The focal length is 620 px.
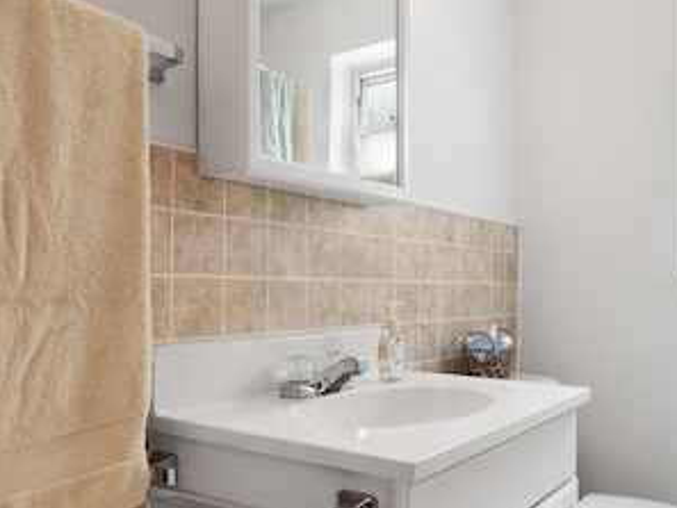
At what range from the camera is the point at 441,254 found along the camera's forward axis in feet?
5.87

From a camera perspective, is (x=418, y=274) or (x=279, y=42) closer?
(x=279, y=42)

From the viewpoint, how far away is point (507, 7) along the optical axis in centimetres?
219

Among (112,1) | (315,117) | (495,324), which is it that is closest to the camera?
(112,1)

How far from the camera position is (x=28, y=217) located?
2.71 feet

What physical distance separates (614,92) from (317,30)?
115 centimetres

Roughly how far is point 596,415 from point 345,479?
1.41m

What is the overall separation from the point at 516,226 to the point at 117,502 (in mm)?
1655

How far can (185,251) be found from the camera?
116 centimetres

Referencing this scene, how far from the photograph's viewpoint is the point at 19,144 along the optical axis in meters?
0.83

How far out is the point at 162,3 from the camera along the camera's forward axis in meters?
1.20

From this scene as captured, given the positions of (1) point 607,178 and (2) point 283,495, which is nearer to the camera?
(2) point 283,495

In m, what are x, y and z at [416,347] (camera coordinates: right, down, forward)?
(0.22, 0.26, 1.67)

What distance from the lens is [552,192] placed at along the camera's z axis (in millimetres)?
2098

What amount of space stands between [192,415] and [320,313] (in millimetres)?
411

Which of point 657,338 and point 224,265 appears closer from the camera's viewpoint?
point 224,265

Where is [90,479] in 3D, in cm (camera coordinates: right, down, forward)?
(-32, 30, 86)

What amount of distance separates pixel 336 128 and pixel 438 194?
20.7 inches

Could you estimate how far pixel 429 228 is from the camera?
5.75 ft

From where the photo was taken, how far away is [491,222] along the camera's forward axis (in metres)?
2.03

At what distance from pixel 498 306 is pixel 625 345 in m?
0.44

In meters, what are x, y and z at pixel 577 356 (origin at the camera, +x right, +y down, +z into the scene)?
(0.82, 0.35, 2.00)

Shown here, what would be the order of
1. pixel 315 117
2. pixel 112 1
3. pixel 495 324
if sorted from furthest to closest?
pixel 495 324, pixel 315 117, pixel 112 1
